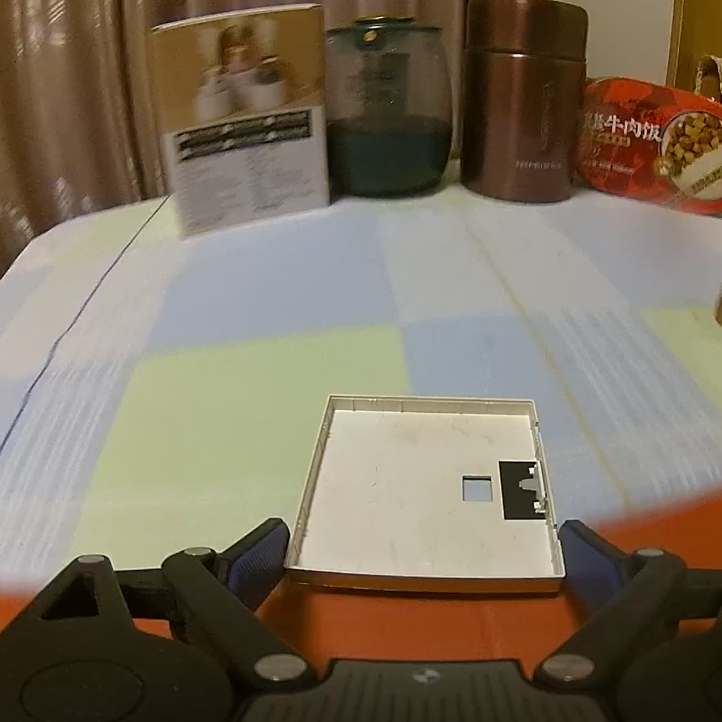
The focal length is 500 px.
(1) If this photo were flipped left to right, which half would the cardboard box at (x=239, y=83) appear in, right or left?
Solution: right
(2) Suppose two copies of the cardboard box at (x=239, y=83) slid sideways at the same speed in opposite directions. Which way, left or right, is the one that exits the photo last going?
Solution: right
